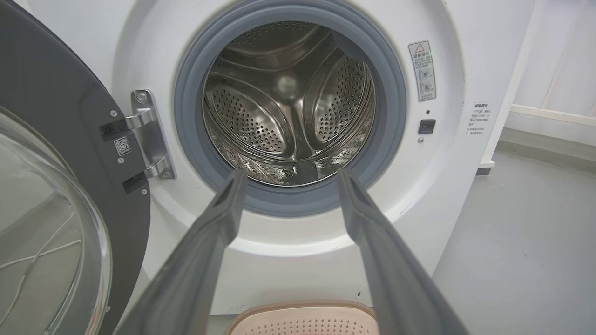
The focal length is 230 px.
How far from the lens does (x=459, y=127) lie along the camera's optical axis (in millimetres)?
331

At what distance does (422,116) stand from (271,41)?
19.50 inches

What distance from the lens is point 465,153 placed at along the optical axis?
35.1 centimetres

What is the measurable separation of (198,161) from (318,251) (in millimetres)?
275

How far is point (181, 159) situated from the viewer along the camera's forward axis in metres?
0.360

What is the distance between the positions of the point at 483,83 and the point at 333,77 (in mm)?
471

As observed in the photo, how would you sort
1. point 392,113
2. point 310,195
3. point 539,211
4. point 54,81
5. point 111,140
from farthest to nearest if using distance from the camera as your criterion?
1. point 539,211
2. point 310,195
3. point 392,113
4. point 111,140
5. point 54,81

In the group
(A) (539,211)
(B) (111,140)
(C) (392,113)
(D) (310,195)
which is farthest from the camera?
(A) (539,211)

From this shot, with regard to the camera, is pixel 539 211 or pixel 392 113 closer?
pixel 392 113

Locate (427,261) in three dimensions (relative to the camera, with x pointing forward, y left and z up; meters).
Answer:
(0.471, -0.272, -0.213)

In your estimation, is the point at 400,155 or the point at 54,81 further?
the point at 400,155

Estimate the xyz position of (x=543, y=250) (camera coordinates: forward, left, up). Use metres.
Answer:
(0.697, -0.802, -0.297)

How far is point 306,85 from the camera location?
2.417ft

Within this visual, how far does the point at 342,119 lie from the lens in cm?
77.0

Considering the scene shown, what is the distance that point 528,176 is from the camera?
1.080 m

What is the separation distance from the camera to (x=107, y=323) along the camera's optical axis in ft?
0.896

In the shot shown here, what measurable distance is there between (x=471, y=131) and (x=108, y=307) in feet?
1.805

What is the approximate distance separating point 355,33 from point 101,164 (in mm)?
344

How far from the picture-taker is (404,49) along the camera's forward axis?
0.975ft

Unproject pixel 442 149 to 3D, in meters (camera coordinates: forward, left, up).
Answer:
(0.357, -0.228, 0.016)

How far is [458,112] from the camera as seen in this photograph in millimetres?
325

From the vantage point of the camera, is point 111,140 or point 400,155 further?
point 400,155

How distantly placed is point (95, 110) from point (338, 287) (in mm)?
526
